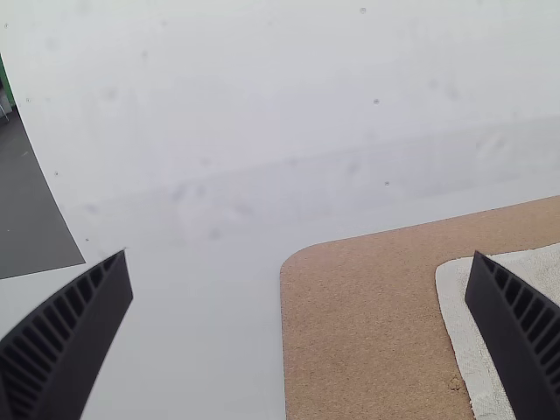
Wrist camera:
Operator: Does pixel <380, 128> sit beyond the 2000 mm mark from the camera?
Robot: no
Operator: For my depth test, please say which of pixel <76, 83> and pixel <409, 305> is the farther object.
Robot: pixel <76, 83>
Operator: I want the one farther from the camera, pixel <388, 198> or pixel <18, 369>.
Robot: pixel <388, 198>
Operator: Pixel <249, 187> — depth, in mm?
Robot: about 778 mm
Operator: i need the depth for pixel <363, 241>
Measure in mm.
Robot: about 454 mm
